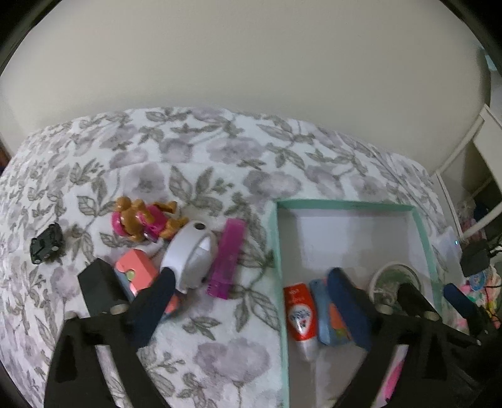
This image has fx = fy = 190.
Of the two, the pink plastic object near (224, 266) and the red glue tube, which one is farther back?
The pink plastic object.
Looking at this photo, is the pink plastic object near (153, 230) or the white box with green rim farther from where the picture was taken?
The white box with green rim.
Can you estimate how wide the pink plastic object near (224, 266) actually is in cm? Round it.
2cm.
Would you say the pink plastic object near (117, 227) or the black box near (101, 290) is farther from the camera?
The pink plastic object.
